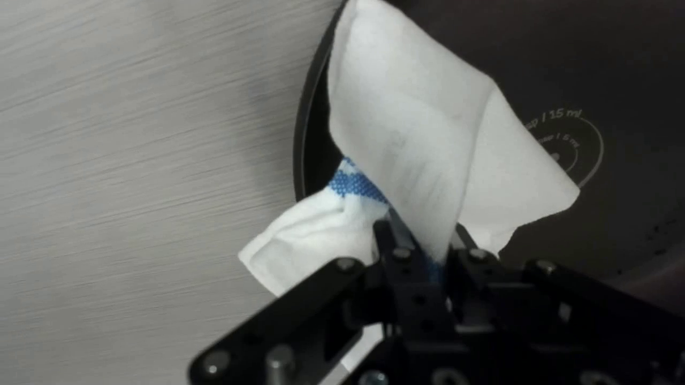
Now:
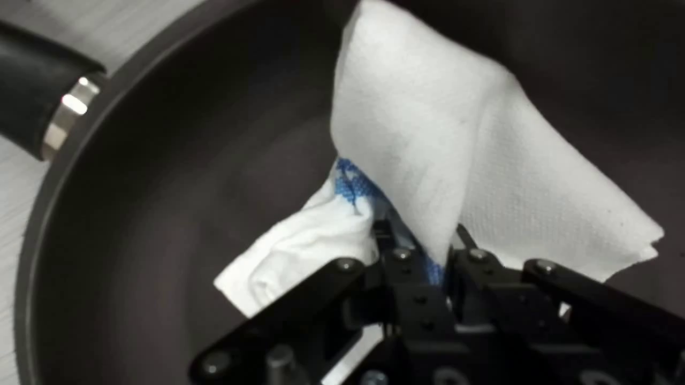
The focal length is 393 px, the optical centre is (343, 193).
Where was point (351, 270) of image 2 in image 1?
on the gripper
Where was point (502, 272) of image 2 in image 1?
on the gripper
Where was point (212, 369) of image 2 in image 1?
on the gripper
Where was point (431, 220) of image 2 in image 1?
moved
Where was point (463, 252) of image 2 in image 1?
on the gripper
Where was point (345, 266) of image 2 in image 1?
on the gripper
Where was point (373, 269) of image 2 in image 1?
on the gripper
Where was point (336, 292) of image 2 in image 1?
on the gripper
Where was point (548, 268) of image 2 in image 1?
on the gripper
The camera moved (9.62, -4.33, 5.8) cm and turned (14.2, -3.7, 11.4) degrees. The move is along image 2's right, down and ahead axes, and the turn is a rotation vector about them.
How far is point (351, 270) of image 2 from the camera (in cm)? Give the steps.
Match in image 1: it moves with the camera, so can't triangulate
Depth by eye ≈ 11.7 cm
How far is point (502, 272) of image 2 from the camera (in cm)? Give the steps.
Match in image 1: it moves with the camera, so can't triangulate
Depth by eye ≈ 12.2 cm
